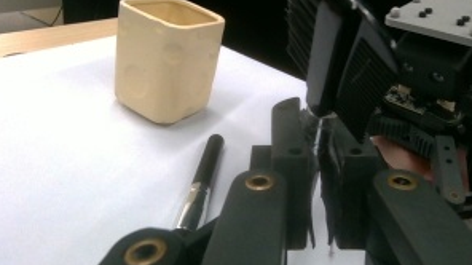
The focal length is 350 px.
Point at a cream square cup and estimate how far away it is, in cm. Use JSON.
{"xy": [168, 58], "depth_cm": 31.1}
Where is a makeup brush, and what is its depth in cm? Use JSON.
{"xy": [201, 181], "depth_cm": 27.9}
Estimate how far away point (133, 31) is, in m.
0.312
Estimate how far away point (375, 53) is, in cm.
6.9
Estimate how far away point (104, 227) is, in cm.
23.7
